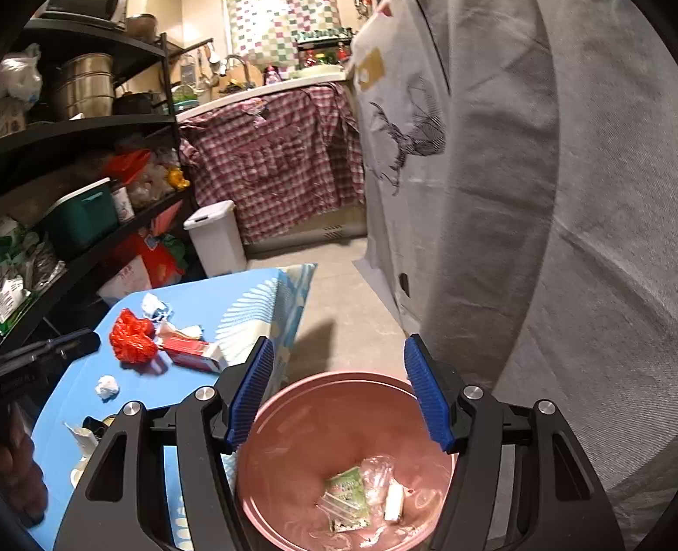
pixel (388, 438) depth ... 0.36 metres
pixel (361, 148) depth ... 1.06 metres
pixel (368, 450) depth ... 0.39 metres
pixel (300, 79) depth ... 0.93 metres
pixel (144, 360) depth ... 0.31 metres
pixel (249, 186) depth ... 1.13 metres
